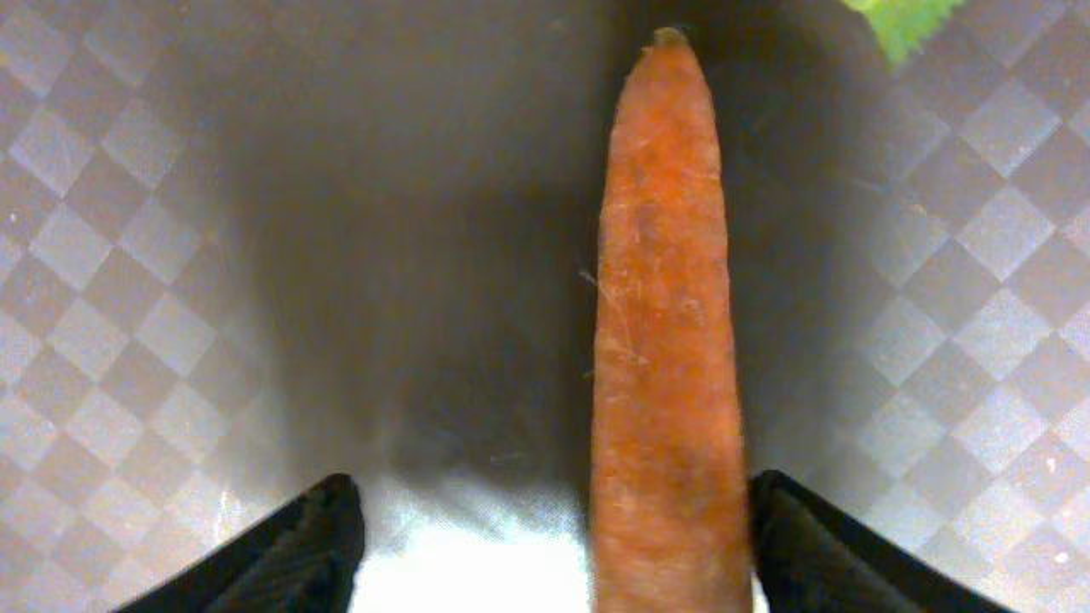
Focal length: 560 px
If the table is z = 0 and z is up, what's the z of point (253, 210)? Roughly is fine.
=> about 0 cm
